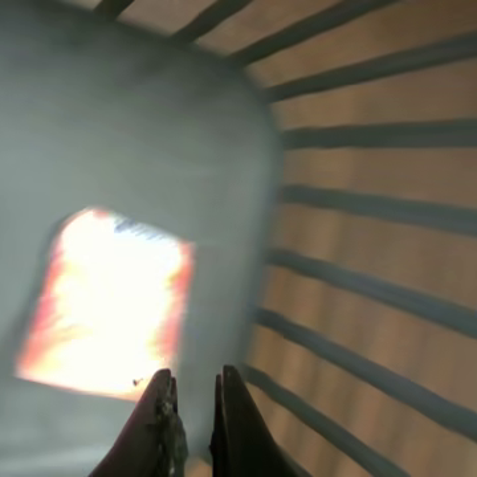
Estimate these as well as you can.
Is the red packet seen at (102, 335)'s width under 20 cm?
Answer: yep
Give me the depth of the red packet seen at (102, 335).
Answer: 0.227 m
